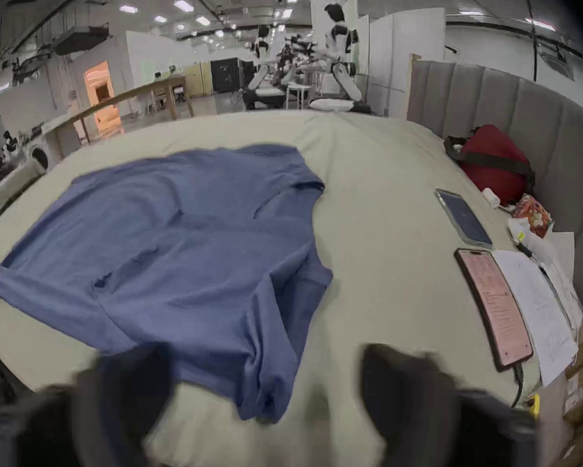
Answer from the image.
**Question:** What distance separates the spot at (111, 252) from the camera?
**Answer:** approximately 213 mm

**Question:** what's the real distance the spot at (213, 251) to the spot at (184, 397)
**Answer:** approximately 145 mm

**Question:** Q: distance between the spot at (201, 66) and the spot at (144, 221)?
**Answer:** approximately 8193 mm

